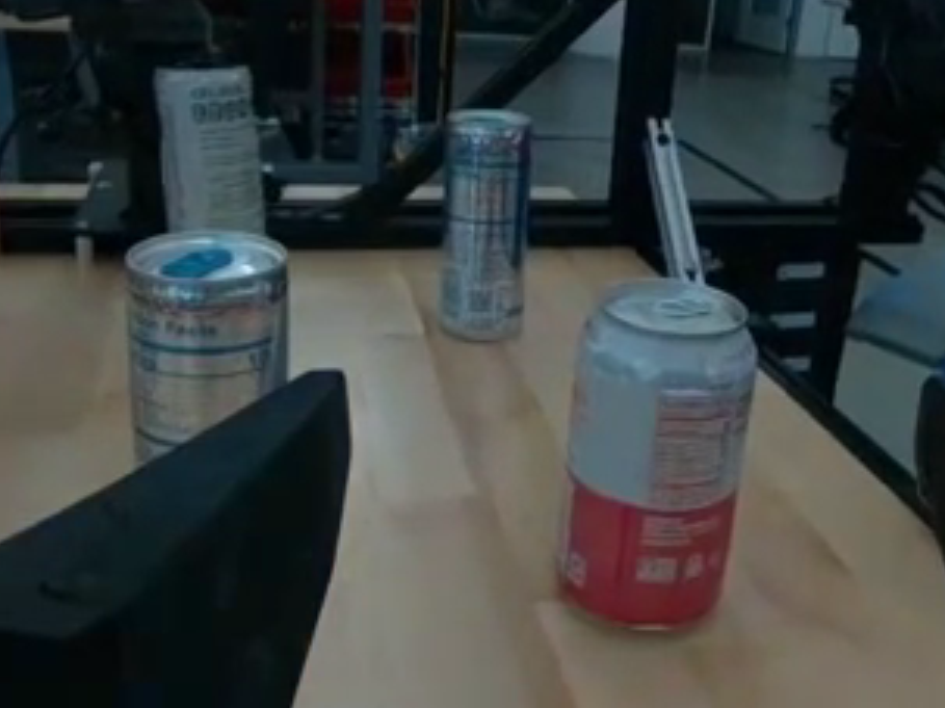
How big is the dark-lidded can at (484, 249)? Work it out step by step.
Physical size: about 14.0 cm
Edge pixels: (481, 339), (489, 111)
Size in pixels = sqrt((489 - 481)^2 + (339 - 111)^2) = 228 px
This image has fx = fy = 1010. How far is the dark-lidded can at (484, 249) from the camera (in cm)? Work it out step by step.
Depth = focal length * physical size / size in pixels = 1010 * 14.0 / 228 = 62.0 cm
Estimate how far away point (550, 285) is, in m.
0.75
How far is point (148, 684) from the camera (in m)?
0.06
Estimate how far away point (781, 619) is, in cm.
39.7
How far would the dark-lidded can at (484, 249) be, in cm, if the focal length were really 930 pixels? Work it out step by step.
Depth = focal length * physical size / size in pixels = 930 * 14.0 / 228 = 57.1 cm
